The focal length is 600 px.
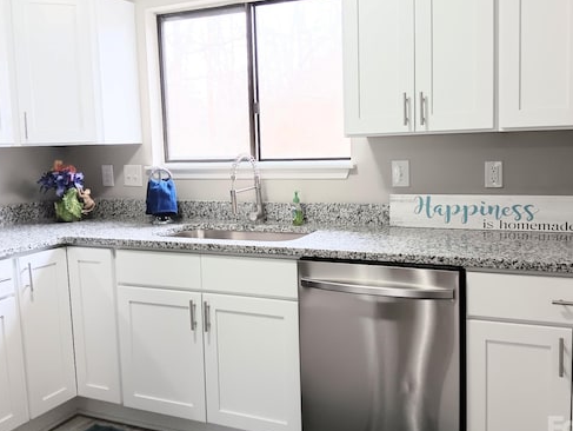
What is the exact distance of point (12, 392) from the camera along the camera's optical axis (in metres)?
2.48

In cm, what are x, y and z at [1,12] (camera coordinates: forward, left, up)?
(276, 132, 94)

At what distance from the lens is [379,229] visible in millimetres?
2660

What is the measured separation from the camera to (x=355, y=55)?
2.38 metres

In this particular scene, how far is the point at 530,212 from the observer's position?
8.03 feet

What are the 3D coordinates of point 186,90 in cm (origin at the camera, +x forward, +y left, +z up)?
(328, 55, 69)

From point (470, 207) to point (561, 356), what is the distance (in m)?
0.81

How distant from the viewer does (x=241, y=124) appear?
3.14m

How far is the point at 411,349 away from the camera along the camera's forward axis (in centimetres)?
209

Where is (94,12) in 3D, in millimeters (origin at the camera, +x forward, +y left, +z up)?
(2919, 943, 999)

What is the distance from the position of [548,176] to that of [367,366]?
109 centimetres

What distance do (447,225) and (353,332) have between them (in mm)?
725

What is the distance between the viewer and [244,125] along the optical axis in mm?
3132

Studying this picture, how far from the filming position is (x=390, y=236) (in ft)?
8.05

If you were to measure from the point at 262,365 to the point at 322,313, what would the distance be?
37cm

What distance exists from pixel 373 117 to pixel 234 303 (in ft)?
3.07

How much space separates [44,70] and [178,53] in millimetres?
725

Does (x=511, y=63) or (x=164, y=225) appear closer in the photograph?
(x=511, y=63)

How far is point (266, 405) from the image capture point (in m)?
2.42

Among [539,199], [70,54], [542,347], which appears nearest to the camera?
[542,347]

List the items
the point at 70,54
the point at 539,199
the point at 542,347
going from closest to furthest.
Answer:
the point at 542,347 → the point at 539,199 → the point at 70,54

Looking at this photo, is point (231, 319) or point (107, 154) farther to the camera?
point (107, 154)
